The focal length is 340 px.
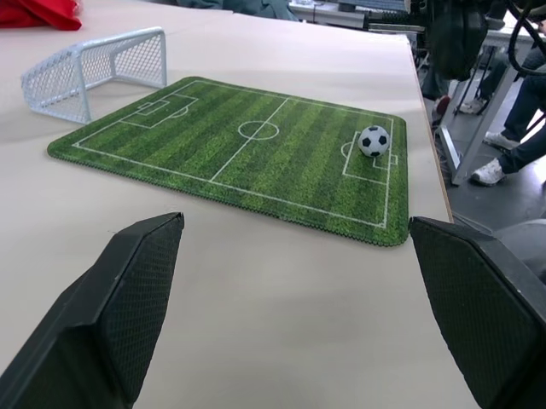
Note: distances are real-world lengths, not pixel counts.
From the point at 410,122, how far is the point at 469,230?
0.885 feet

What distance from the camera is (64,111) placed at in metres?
0.277

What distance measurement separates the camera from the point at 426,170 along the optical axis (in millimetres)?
243

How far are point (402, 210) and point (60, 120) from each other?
0.863 feet

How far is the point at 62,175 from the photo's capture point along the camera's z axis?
0.670ft

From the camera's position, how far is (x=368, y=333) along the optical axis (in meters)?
0.130

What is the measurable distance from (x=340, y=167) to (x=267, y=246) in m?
0.097

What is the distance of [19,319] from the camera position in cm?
12.4

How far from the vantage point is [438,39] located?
202 mm

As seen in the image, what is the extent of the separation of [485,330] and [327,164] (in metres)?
0.176

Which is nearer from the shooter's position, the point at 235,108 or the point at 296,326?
the point at 296,326

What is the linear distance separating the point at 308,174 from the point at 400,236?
0.073 m

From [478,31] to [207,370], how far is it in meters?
0.221

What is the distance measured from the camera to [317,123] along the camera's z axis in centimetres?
29.5

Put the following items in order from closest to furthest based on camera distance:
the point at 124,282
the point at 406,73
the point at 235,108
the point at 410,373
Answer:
the point at 124,282, the point at 410,373, the point at 235,108, the point at 406,73

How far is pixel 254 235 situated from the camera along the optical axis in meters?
0.172

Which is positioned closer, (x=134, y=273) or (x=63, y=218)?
(x=134, y=273)

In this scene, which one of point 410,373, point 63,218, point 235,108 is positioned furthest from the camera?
point 235,108

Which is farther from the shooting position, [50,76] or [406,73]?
[406,73]

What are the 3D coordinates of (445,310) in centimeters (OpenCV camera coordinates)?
(4.4, 2.6, 8.3)

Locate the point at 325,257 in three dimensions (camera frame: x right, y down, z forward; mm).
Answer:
(27, 26, 163)

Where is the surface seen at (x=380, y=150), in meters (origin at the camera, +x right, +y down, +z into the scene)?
(0.080, -0.039, 0.243)

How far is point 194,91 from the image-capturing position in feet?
1.111
